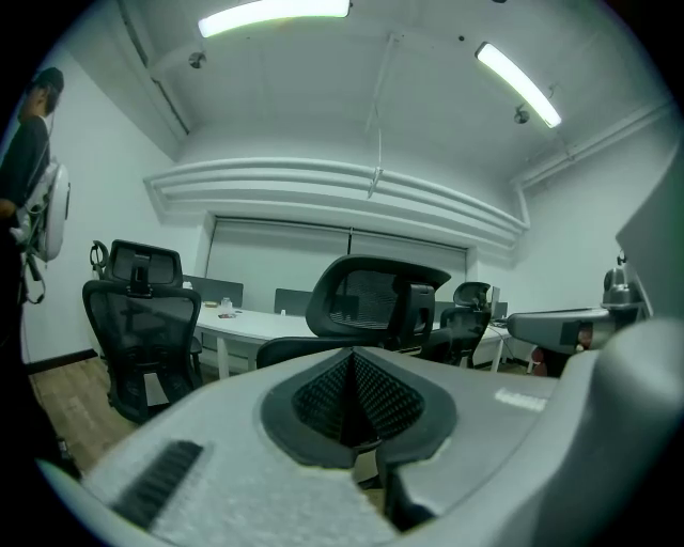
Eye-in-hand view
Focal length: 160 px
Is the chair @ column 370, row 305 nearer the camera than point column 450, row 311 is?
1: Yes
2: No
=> 1
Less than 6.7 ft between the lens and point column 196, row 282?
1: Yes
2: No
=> 1
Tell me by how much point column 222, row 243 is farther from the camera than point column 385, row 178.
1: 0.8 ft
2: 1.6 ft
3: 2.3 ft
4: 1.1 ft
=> 2
